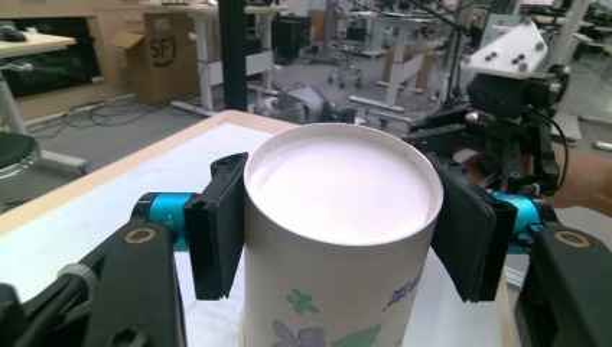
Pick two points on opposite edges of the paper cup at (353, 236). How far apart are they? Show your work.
Actual size ~ 5.0 cm
Edges: (246, 234), (431, 238)
Apparent size = sqrt((431 - 246)**2 + (238 - 234)**2) = 185 px
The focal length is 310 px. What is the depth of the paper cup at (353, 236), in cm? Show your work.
Depth = focal length * actual size / apparent size = 310 * 5.0 / 185 = 8.4 cm
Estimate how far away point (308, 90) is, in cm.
212.4
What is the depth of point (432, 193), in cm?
8.9
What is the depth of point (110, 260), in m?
0.06
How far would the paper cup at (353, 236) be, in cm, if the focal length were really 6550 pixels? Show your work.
Depth = focal length * actual size / apparent size = 6550 * 5.0 / 185 = 177.0 cm
